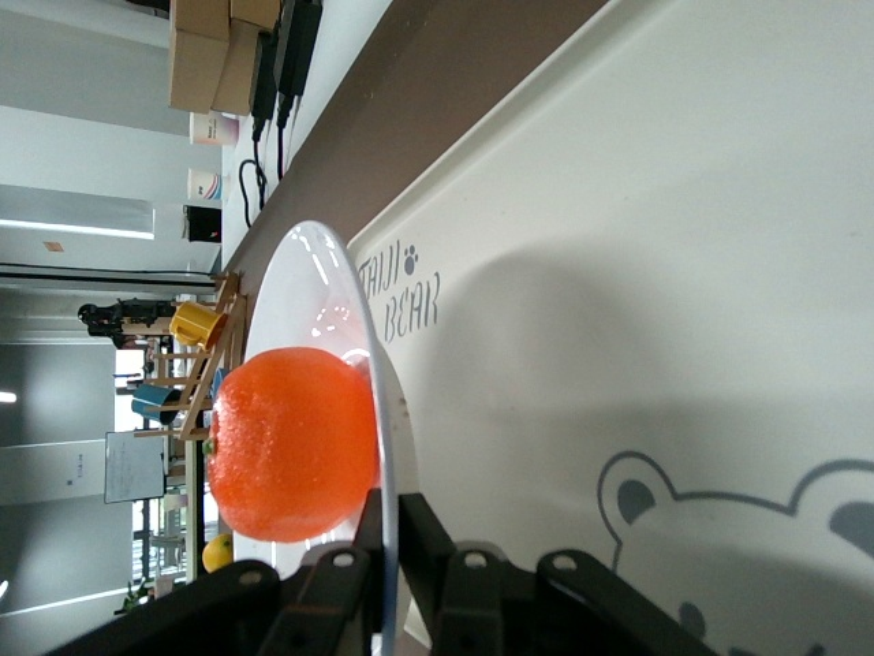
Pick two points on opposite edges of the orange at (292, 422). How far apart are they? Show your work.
Physical size ~ 6.9 cm
Edge pixels: (292, 347), (292, 540)
Apparent size = 540 - 347 = 193 px
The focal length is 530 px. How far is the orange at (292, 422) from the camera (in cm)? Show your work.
Depth = focal length * physical size / apparent size = 530 * 6.9 / 193 = 18.9 cm
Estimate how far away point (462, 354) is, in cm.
27.3
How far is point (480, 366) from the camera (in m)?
0.259
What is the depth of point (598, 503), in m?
0.190
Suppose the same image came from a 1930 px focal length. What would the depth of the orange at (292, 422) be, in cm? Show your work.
Depth = focal length * physical size / apparent size = 1930 * 6.9 / 193 = 69.0 cm
